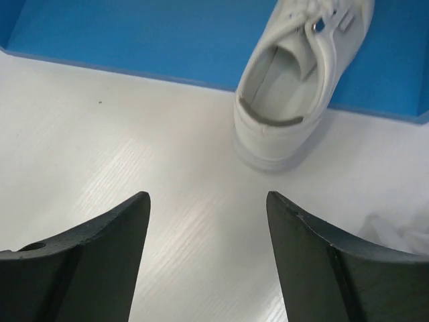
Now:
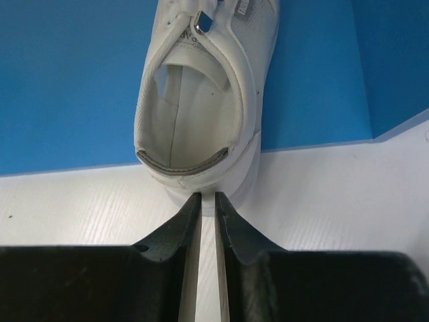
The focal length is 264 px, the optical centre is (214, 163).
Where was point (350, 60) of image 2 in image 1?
[416, 62]
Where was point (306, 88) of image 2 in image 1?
[375, 73]
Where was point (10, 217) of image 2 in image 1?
[100, 102]
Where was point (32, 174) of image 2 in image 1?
[130, 76]
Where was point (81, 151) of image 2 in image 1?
[180, 69]
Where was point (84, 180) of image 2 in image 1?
[173, 92]
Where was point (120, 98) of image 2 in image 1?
[224, 38]
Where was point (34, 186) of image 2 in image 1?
[129, 86]
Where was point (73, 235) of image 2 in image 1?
[151, 131]
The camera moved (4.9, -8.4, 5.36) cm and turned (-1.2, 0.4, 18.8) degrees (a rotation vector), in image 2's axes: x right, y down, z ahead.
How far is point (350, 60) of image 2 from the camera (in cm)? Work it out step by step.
In image 1: (416, 62)
Lens distortion: small
Corrected for the turn = (416, 62) rotated by (1.2, -0.4, -18.8) degrees = (371, -4)
Parallax in y = -4 - 60 = -64 px
Pixels from centre = -4 - 163 = -167 px
Depth = (focal length * move down - pixels from centre * move ahead) / parallax = (264 * (-8.4) - (-167) * 5.36) / (-64) = (-2217.6 - (-895.12)) / (-64) = -1322.48 / (-64) = 20.7 cm
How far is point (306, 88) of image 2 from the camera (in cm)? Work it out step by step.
In image 1: (375, 73)
Lens distortion: small
Corrected for the turn = (375, 73) rotated by (1.2, -0.4, -18.8) degrees = (335, 20)
Parallax in y = 20 - 88 = -68 px
Pixels from centre = 20 - 163 = -143 px
Depth = (focal length * move down - pixels from centre * move ahead) / parallax = (264 * (-8.4) - (-143) * 5.36) / (-68) = (-2217.6 - (-766.48)) / (-68) = -1451.12 / (-68) = 21.3 cm
